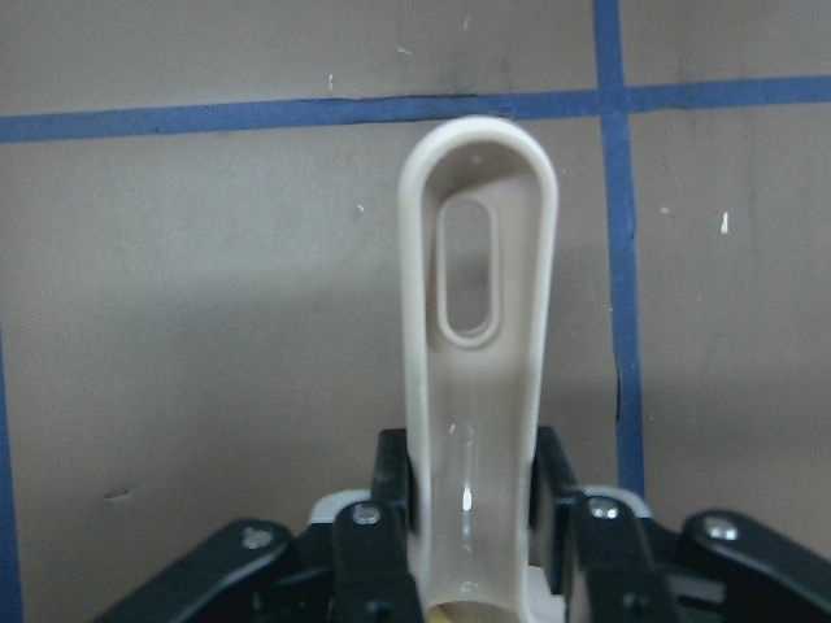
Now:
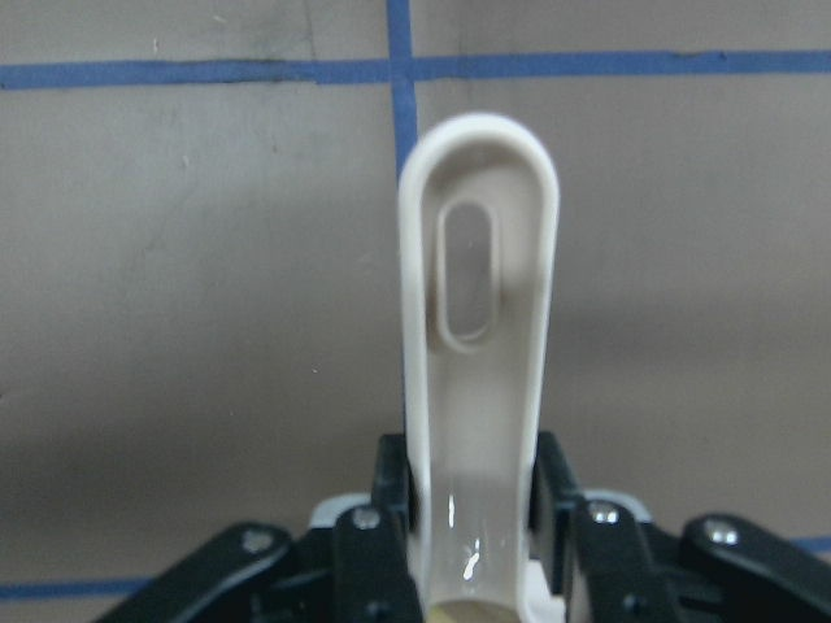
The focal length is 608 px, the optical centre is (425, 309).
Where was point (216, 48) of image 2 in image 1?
[399, 83]
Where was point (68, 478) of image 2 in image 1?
hidden
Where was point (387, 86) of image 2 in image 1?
[595, 119]
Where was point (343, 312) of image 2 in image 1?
[541, 389]
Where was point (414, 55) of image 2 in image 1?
[627, 84]
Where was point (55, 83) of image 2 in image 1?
[216, 126]
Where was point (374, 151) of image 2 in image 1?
[580, 194]
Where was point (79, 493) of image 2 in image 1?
hidden
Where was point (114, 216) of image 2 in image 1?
[274, 275]
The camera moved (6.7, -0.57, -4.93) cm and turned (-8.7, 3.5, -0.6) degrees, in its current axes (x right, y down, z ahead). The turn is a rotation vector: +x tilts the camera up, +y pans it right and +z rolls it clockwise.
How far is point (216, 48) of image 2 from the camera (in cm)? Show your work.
Same point in image 1: (399, 83)
Lens distortion: small
Corrected for the turn = (399, 83) rotated by (8.7, -3.5, 0.6) degrees = (361, -31)
Shift in x = 361 - 216 = 145 px
Pixels from centre = 361 - 425 = -64 px
Depth = (focal length · move right - pixels from centre · move ahead) / shift = (608 · 6.7 - (-64) · (-4.93)) / 145 = (4073.6 - 315.52) / 145 = 3758.08 / 145 = 25.9 cm
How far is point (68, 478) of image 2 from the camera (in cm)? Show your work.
Same point in image 1: hidden, so can't triangulate
Depth ≈ 28.7 cm
